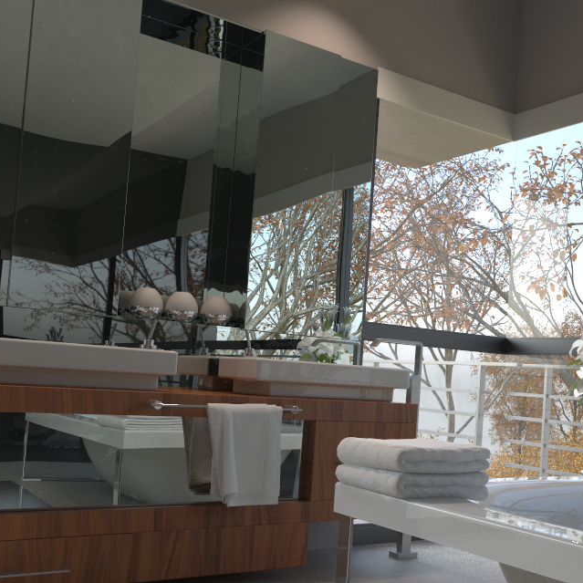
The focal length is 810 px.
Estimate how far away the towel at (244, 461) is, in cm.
291.6
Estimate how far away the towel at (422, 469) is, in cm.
220.6
